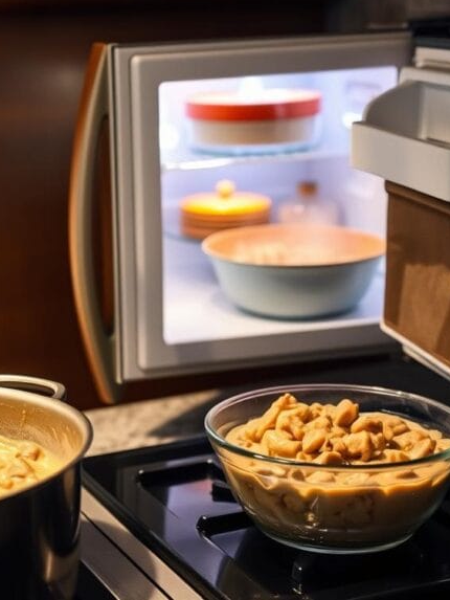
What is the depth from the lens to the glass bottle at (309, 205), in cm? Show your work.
Edge pixels: (277, 212), (341, 212)
Physical size parallel to the image plane ≈ 9.5 cm
Size in pixels = 341 - 277 = 64 px
Focal length ≈ 1230 px
Depth = focal length * physical size / size in pixels = 1230 * 9.5 / 64 = 182.6 cm
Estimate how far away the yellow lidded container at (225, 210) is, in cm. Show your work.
Edge pixels: (179, 224), (271, 200)
Physical size parallel to the image plane ≈ 13.6 cm
Size in pixels = sqrt((271 - 179)^2 + (224 - 200)^2) = 95 px
Depth = focal length * physical size / size in pixels = 1230 * 13.6 / 95 = 176.1 cm
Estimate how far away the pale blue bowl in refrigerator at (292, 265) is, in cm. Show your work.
Edge pixels: (201, 250), (384, 250)
Physical size parallel to the image plane ≈ 24.9 cm
Size in pixels = 384 - 201 = 183 px
Depth = focal length * physical size / size in pixels = 1230 * 24.9 / 183 = 167.4 cm
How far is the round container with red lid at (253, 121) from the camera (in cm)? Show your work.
Edge pixels: (185, 114), (322, 109)
Physical size parallel to the image plane ≈ 18.7 cm
Size in pixels = sqrt((322 - 185)^2 + (114 - 109)^2) = 137 px
Depth = focal length * physical size / size in pixels = 1230 * 18.7 / 137 = 167.9 cm
